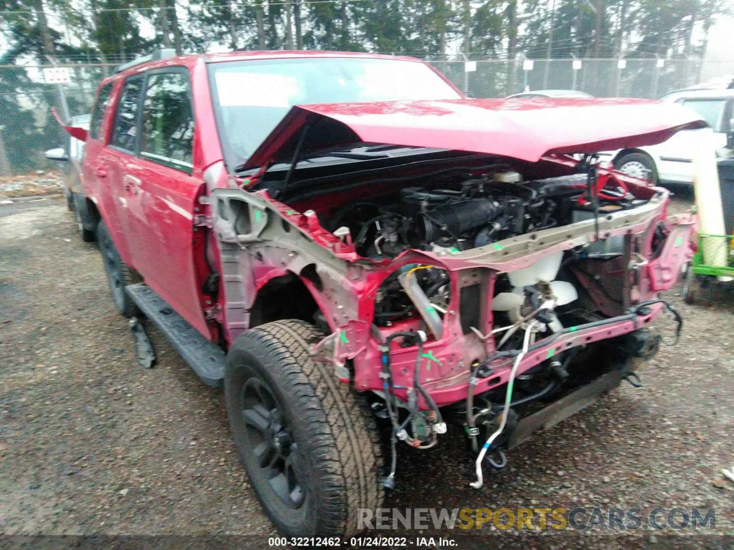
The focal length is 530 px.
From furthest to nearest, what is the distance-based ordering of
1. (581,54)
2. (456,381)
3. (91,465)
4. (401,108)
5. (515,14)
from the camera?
1. (581,54)
2. (515,14)
3. (91,465)
4. (401,108)
5. (456,381)

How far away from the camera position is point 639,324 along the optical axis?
2346 mm

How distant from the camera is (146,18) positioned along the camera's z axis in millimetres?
18312

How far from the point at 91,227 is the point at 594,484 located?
16.0 ft

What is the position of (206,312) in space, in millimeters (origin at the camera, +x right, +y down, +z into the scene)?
(-860, 201, 2836)

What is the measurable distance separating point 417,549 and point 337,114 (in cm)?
174

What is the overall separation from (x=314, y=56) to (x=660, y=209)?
2.21m

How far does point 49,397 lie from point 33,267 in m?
3.56

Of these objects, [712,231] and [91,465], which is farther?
[712,231]

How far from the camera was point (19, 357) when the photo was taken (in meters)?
4.00

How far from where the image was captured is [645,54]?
2797 cm

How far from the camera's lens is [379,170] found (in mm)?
2730

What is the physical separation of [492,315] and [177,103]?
7.14ft

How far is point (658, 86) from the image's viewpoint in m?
21.7

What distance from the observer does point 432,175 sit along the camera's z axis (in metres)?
2.80

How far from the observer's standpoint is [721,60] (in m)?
22.5

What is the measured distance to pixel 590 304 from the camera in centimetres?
268

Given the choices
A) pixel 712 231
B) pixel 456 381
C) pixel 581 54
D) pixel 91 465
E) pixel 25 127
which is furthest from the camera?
pixel 581 54

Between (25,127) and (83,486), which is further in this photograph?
(25,127)

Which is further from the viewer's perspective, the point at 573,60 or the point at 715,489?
the point at 573,60

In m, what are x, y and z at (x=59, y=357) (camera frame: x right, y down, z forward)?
(-2.30, 0.62, 3.98)

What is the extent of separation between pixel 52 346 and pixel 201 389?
157 cm

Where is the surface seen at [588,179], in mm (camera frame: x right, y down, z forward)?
(983, -424, 2348)
